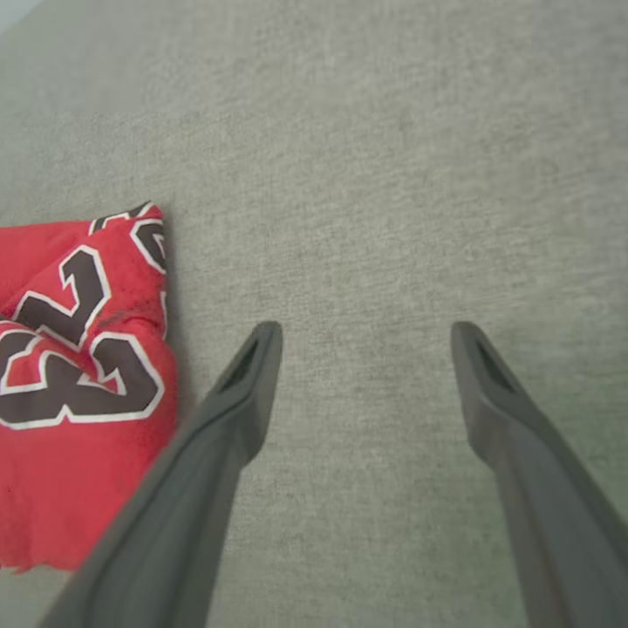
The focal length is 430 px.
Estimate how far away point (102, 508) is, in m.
0.154
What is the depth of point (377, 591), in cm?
13.8
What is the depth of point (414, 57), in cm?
15.9
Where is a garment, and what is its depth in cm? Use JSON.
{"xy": [12, 365], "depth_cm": 16.4}
